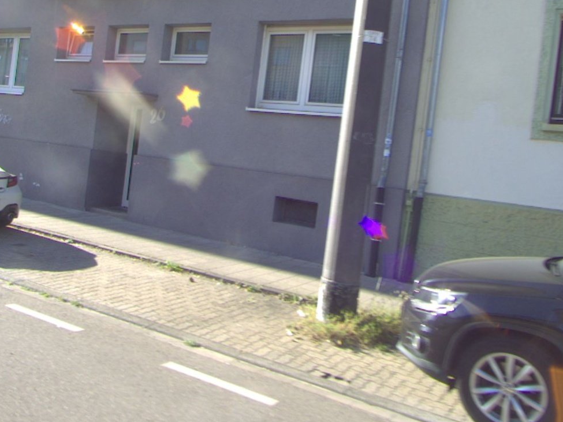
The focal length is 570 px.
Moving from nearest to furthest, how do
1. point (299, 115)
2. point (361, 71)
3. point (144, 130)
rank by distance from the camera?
point (361, 71) → point (299, 115) → point (144, 130)

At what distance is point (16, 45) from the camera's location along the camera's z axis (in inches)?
524

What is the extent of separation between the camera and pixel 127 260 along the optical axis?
806 centimetres

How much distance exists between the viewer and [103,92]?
11.5 metres

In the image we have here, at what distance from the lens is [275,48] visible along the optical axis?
33.0 feet

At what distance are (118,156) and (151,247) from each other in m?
3.96

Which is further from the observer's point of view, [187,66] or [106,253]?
[187,66]

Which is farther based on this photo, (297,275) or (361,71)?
(297,275)

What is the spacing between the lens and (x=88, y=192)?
458 inches

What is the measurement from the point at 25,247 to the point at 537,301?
6958 mm

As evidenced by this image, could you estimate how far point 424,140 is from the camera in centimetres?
846

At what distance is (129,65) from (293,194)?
4.49m

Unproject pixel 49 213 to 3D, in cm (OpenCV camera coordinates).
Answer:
(-463, 5, 1118)

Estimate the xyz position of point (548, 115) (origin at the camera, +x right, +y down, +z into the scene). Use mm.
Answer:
(3554, -1236, 7710)

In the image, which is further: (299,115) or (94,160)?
(94,160)

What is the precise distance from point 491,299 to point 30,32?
39.7 feet

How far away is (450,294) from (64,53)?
10854 millimetres

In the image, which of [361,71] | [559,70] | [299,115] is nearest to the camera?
[361,71]

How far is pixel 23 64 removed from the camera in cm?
1349

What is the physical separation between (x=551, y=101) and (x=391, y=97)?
2132mm

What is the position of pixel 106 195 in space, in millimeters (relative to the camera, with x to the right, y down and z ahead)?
(-3781, -329, 12129)

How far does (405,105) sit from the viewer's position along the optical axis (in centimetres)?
847

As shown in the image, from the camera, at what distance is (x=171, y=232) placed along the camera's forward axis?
10.5 meters
